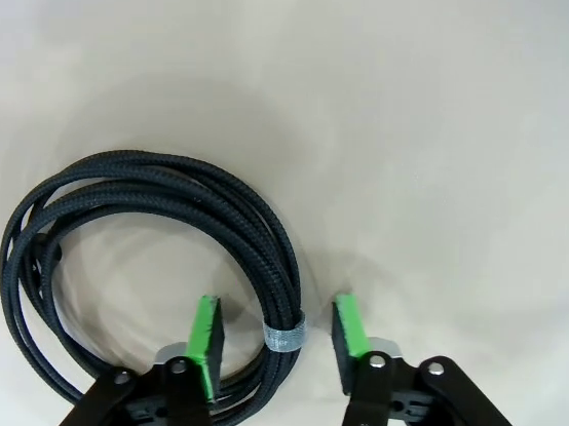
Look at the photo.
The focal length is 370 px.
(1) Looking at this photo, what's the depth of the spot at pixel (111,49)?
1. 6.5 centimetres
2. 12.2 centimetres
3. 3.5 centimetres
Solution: 2. 12.2 centimetres
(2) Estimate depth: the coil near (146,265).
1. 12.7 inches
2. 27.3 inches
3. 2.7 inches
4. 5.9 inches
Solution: 4. 5.9 inches
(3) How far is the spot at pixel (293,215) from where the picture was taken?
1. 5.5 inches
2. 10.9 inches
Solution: 1. 5.5 inches
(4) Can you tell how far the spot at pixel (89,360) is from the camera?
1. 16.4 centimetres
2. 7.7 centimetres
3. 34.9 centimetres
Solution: 1. 16.4 centimetres
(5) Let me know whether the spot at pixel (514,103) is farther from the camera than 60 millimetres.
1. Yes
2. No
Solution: 1. Yes
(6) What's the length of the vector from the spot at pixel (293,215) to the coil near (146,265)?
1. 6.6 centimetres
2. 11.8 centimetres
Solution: 1. 6.6 centimetres
